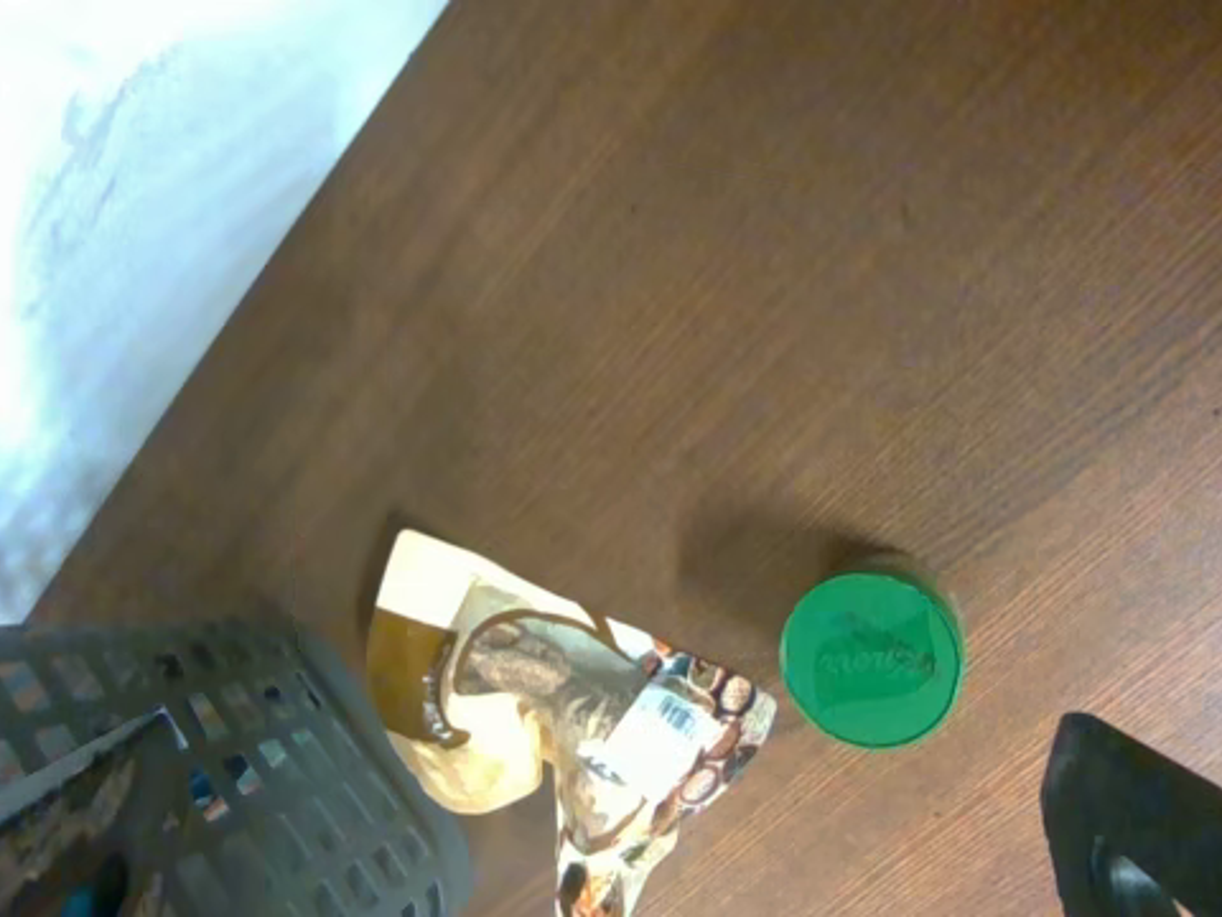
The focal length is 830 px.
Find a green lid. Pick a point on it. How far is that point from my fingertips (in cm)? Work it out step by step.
Where the fingertips would meet: at (622, 759), depth ≈ 9.5 cm
Green lid: at (871, 650), depth ≈ 30.6 cm
Ahead = object depth − fingertip depth = 30.6 − 9.5 = 21.1 cm
Right of the fingertips ≈ 9.2 cm
Down from the fingertips ≈ 3.7 cm
Total distance = √(ahead² + right² + down²) = √(21.1² + 9.2² + 3.7²) = 23.3 cm
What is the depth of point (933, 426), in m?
0.375
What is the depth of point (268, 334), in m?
0.526
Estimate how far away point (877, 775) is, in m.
0.382
